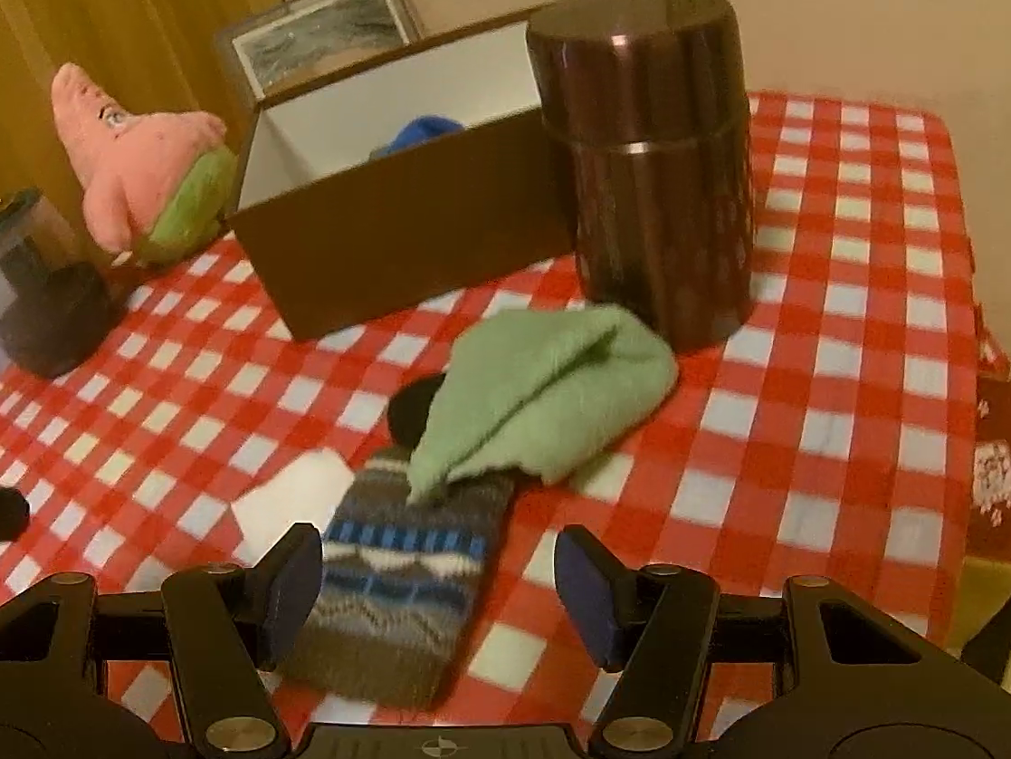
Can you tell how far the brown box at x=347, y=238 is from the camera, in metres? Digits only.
0.442
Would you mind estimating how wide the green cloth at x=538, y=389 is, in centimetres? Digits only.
13.2
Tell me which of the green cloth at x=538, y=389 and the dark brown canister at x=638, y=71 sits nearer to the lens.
dark brown canister
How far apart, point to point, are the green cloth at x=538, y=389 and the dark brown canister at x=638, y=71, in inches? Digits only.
6.3
